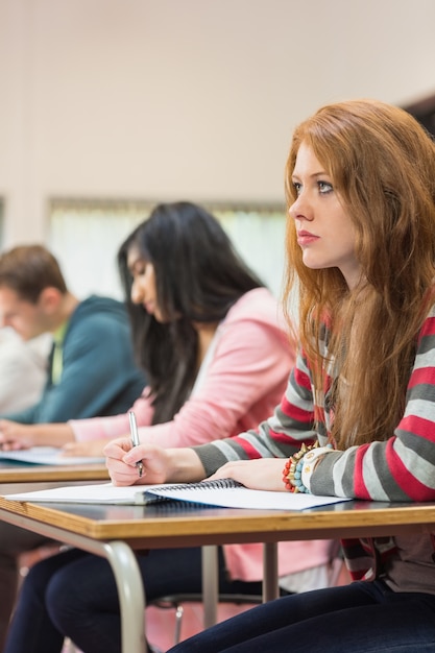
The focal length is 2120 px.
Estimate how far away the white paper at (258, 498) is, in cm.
291.7
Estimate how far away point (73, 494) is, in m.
2.997
